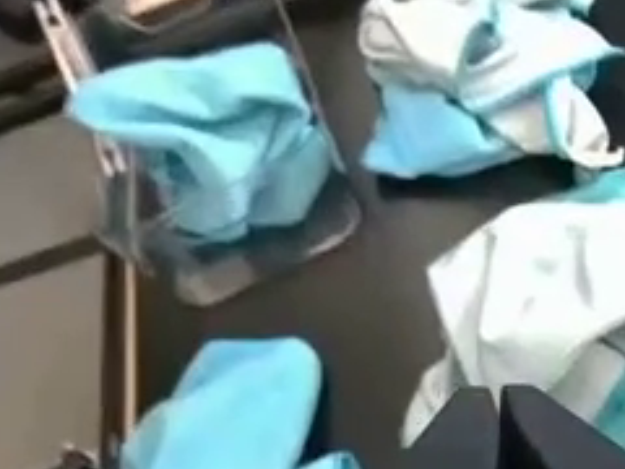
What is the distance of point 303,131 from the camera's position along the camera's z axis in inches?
24.65

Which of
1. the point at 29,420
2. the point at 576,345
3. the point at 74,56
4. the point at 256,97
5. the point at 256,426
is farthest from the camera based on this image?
the point at 29,420

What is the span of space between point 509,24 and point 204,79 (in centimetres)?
22.1

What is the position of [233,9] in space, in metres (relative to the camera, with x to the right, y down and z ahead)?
(-0.065, -0.195, 0.769)

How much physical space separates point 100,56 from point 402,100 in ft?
0.91

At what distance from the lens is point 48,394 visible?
180.5 centimetres

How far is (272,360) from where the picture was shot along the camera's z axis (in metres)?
0.53

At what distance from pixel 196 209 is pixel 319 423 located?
18.5 centimetres

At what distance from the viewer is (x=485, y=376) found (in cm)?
42.7

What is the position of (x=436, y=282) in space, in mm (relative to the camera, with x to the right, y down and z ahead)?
(70, 27, 471)

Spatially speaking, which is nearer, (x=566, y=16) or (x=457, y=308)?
(x=457, y=308)

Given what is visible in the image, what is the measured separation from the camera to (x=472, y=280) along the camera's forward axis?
460mm

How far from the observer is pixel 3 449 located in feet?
5.78

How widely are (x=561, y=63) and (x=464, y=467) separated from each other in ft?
1.72

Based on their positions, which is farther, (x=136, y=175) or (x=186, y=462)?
(x=136, y=175)

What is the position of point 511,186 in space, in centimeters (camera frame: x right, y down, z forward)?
(13.9, -3.3, 57.8)

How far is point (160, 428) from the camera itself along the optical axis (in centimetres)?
51.3

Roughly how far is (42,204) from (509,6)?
1.79 metres

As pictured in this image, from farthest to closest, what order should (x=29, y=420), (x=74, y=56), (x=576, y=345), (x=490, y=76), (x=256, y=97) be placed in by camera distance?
(x=29, y=420)
(x=74, y=56)
(x=256, y=97)
(x=490, y=76)
(x=576, y=345)

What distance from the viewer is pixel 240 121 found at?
2.090 ft

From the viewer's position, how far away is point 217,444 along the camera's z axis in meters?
0.50

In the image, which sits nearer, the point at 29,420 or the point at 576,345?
the point at 576,345

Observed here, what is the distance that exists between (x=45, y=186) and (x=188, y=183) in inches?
66.97
